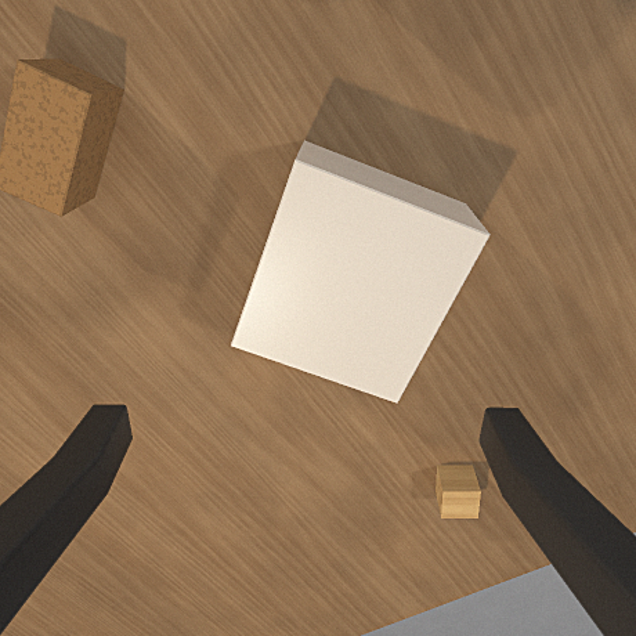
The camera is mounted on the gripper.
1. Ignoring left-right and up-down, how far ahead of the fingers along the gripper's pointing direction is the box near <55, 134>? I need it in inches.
Approximately 5.9 inches.
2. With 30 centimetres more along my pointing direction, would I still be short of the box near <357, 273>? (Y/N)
N.
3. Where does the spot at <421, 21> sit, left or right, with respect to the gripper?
Right.
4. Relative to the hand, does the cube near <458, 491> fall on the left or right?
Right.
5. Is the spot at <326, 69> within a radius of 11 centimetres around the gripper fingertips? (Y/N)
N.
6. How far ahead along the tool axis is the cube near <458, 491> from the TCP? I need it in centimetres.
Approximately 14.7 centimetres.
